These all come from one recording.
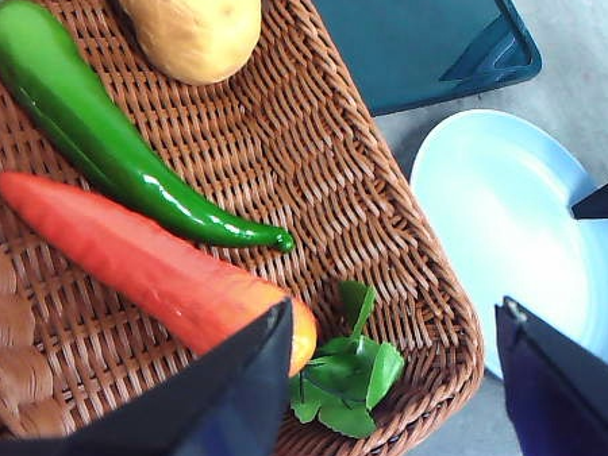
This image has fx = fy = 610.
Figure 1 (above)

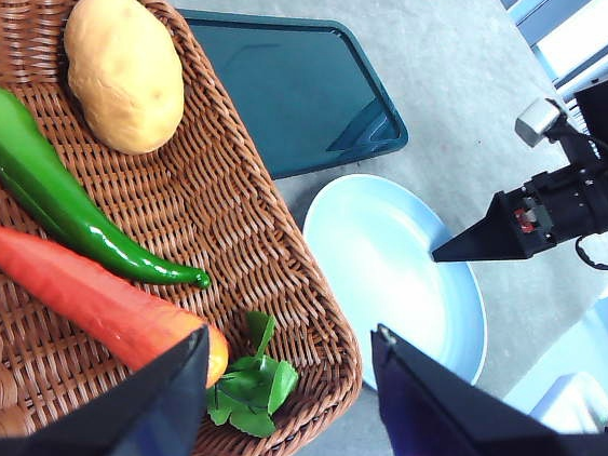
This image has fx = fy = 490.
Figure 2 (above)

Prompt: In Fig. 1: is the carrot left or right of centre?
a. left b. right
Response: a

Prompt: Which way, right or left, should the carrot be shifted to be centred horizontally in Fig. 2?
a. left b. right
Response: b

